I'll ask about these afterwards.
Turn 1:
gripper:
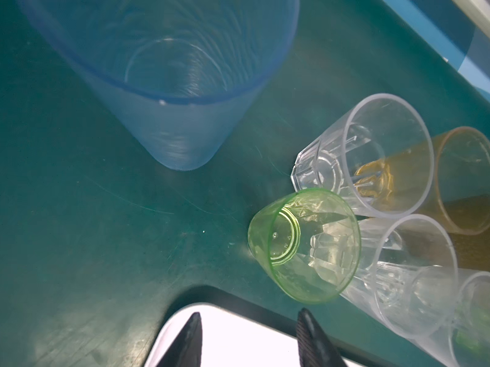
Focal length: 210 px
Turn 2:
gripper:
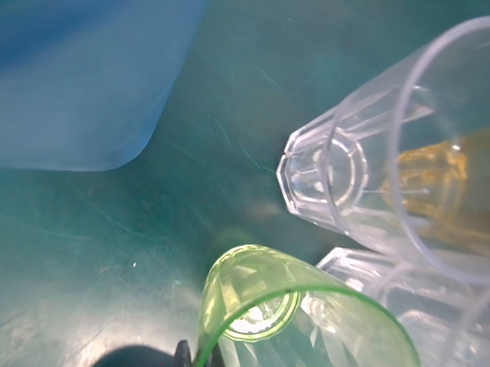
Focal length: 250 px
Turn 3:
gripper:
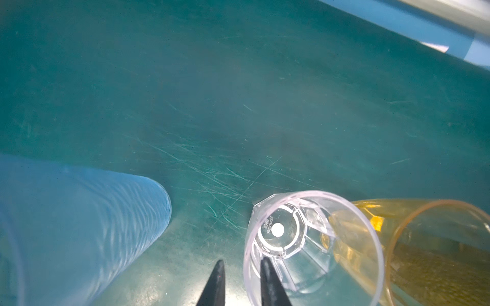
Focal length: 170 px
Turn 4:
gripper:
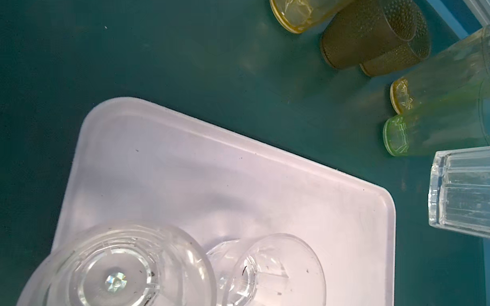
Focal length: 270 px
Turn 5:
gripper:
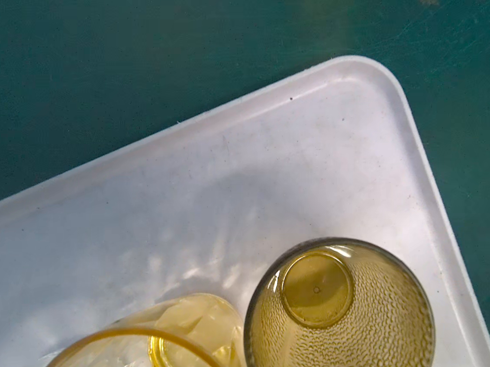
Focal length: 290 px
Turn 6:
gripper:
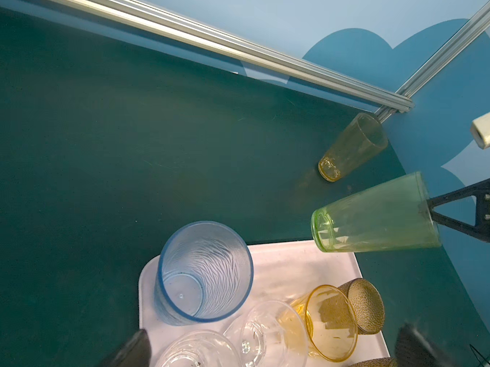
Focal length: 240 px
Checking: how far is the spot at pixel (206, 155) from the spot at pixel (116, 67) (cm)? 20.8 cm
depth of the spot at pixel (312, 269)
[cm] 41.4 cm
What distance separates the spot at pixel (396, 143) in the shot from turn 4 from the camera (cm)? 38.4 cm
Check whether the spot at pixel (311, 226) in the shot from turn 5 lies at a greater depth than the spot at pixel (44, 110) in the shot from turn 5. No
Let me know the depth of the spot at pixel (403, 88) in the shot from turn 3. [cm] 20.5 cm
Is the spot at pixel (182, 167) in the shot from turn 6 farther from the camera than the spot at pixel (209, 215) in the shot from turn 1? Yes
